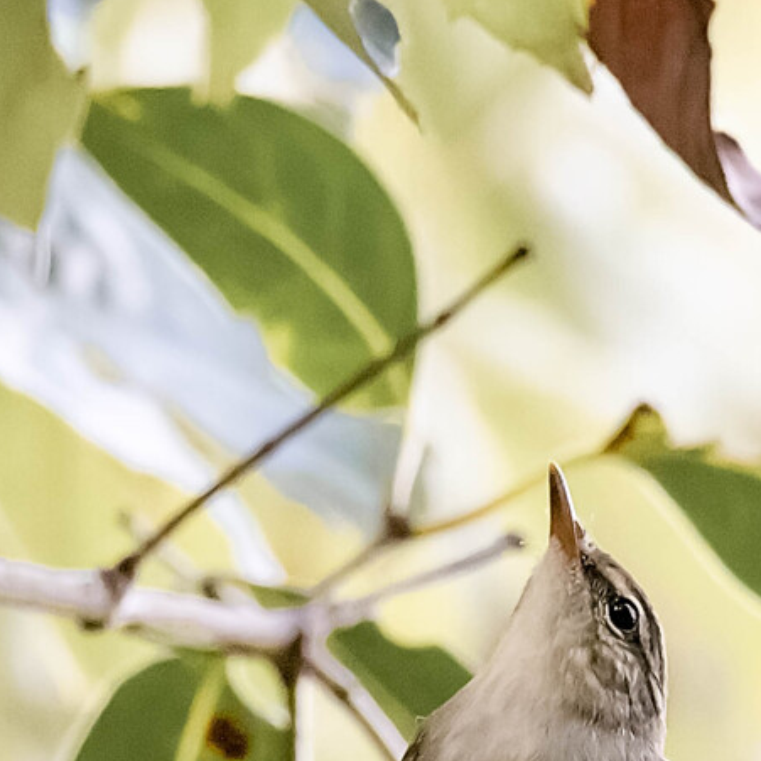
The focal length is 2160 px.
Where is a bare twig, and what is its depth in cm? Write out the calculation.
Location: (307, 415)
Opposite edges: (107, 577), (528, 250)
Apparent span = sqrt((528 - 107)^2 + (577 - 250)^2) = 533 px
Actual span ≈ 6.6 cm
Depth = focal length * actual span / apparent span = 2160 * 6.6 / 533 = 26.7 cm
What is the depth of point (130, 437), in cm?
26.3
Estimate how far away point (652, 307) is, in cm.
28.1
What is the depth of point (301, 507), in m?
0.267
